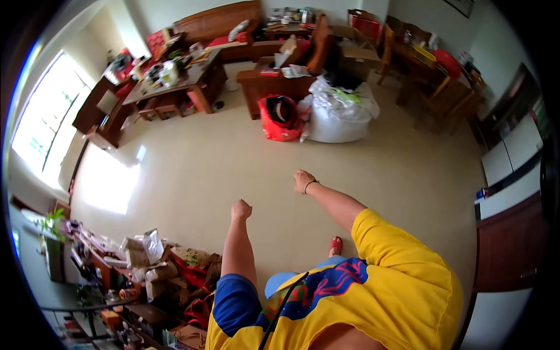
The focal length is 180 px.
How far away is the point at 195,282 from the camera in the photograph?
99.7 centimetres

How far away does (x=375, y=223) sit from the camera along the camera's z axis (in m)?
0.317

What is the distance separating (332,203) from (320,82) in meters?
1.104

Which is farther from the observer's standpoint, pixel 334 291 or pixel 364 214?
pixel 364 214

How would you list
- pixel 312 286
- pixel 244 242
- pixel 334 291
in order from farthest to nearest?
pixel 244 242 > pixel 312 286 > pixel 334 291

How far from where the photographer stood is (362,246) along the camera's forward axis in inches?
11.96

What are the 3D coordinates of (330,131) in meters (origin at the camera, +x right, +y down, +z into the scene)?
(0.392, -0.374, 1.358)

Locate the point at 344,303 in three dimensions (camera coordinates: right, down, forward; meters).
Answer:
(0.095, 0.189, 0.208)

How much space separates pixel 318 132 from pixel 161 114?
213.7 centimetres

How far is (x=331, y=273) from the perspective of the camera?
342 mm

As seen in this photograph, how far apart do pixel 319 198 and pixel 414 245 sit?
32.8 cm

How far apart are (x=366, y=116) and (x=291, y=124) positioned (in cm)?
62.1

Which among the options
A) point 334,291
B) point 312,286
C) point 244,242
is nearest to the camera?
point 334,291

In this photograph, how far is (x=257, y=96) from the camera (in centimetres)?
146.1

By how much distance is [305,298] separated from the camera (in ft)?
0.931

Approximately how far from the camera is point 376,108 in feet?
3.953

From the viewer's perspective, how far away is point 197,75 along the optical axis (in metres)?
1.855

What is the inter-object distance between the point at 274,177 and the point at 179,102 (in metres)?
1.591

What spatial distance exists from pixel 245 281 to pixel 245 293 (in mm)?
28

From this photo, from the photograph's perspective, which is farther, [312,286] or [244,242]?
[244,242]

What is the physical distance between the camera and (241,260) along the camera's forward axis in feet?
1.185

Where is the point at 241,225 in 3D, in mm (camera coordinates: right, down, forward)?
(-116, 139, 498)
